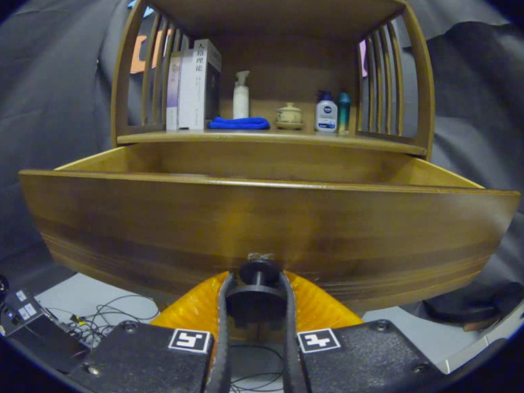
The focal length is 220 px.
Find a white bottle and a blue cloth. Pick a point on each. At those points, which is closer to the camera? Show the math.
White bottle: at (240, 92), depth ≈ 56.3 cm
Blue cloth: at (246, 123), depth ≈ 49.6 cm
Comparison: 49.6 < 56.3
Closer: blue cloth
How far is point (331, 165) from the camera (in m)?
0.404
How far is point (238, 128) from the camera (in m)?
0.489
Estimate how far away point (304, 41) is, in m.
0.532
